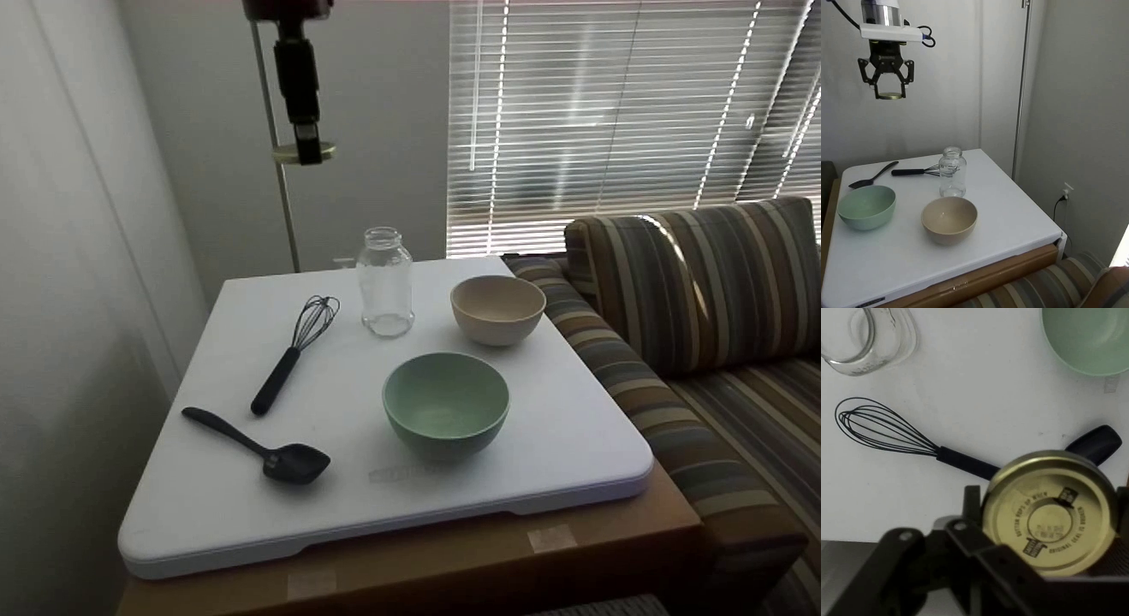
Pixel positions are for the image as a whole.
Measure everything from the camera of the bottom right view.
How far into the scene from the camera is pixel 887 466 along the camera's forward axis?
0.505 meters

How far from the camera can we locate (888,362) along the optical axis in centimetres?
45.7

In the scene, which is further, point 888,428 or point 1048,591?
point 888,428

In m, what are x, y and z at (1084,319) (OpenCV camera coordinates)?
(0.140, -0.181, 0.426)

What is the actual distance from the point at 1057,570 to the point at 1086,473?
0.176 feet

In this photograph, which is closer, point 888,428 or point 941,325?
point 941,325

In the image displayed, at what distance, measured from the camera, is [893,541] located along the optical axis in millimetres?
111

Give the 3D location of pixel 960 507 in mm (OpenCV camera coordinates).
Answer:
(-22, 72, 523)

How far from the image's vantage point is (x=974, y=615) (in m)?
0.104

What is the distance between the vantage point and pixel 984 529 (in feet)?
0.542

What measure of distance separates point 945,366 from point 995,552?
39.5 centimetres

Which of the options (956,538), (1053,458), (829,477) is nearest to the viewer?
(956,538)

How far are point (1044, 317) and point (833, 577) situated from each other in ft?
2.290

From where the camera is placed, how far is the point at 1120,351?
41.6 centimetres

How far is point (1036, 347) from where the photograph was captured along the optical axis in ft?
1.468

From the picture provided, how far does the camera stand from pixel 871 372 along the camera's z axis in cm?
46.4

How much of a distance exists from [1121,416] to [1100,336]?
11.5 cm

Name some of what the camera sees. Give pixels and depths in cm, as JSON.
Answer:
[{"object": "lid", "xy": [1048, 524], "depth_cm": 16.5}, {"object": "ladle", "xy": [1095, 444], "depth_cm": 46.0}]
